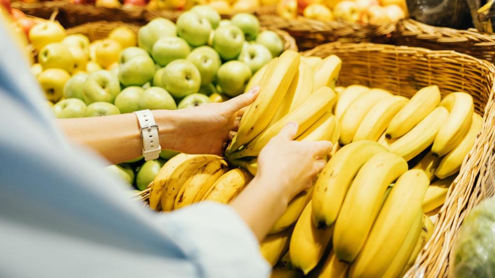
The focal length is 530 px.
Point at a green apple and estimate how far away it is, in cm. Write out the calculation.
Pixel: (205, 62)
Edge pixels: (200, 46), (211, 81)
Span in pixels = sqrt((211 - 200)^2 + (81 - 46)^2) = 37 px
Real span ≈ 7.2 cm
Distance = focal length * real span / span in pixels = 530 * 7.2 / 37 = 103.1 cm
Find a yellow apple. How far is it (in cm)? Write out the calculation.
Pixel: (318, 12)
Edge pixels: (304, 10), (333, 15)
Span in pixels = sqrt((333 - 304)^2 + (15 - 10)^2) = 29 px
Real span ≈ 7.4 cm
Distance = focal length * real span / span in pixels = 530 * 7.4 / 29 = 135.2 cm
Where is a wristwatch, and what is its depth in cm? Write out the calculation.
Pixel: (149, 134)
Edge pixels: (144, 110), (153, 159)
Span in pixels = sqrt((153 - 144)^2 + (159 - 110)^2) = 50 px
Real span ≈ 7.2 cm
Distance = focal length * real span / span in pixels = 530 * 7.2 / 50 = 76.3 cm
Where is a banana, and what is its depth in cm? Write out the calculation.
Pixel: (365, 203)
Edge pixels: (337, 257), (389, 153)
Span in pixels = sqrt((389 - 337)^2 + (257 - 153)^2) = 116 px
Real span ≈ 14.0 cm
Distance = focal length * real span / span in pixels = 530 * 14.0 / 116 = 64.0 cm
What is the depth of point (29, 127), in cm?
41.6
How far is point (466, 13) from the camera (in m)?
1.00
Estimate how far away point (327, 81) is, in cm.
88.4
